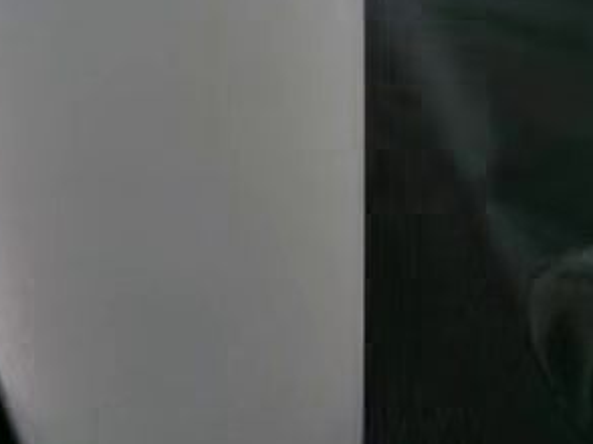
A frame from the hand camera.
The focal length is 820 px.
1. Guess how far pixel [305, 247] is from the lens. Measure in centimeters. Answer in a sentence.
I'd estimate 6.2 centimetres.
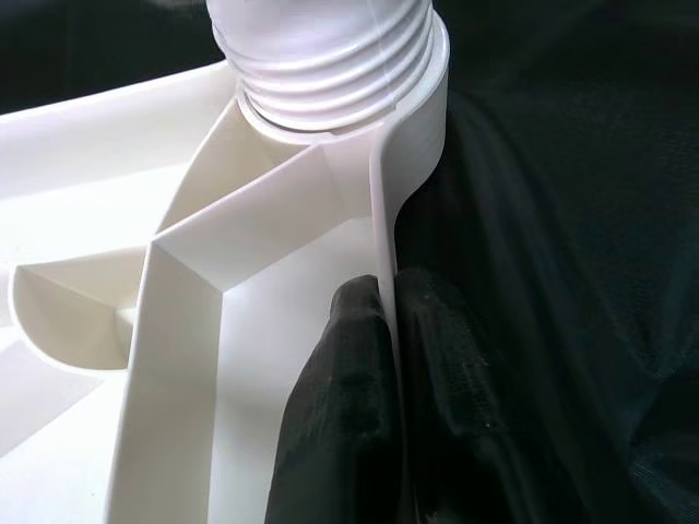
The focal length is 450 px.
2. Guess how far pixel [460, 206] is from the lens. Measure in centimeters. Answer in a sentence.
I'd estimate 12.5 centimetres.
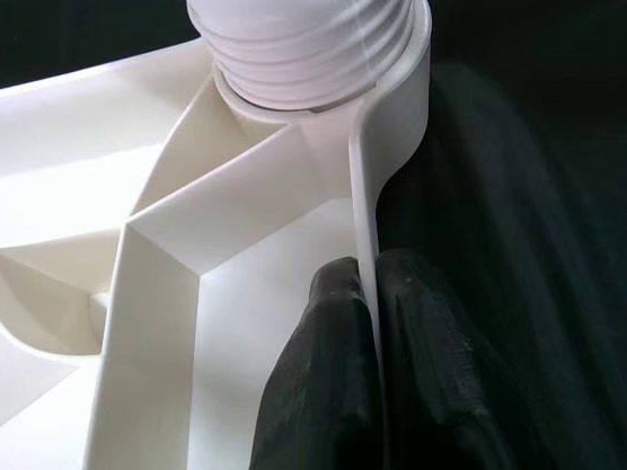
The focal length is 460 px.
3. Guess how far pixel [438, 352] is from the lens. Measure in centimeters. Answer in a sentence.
I'd estimate 6.1 centimetres.
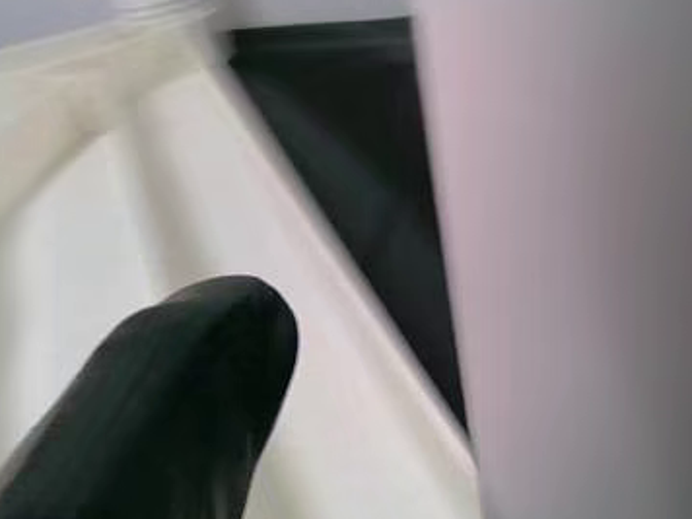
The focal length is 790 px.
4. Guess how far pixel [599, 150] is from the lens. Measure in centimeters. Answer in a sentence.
I'd estimate 5.1 centimetres.
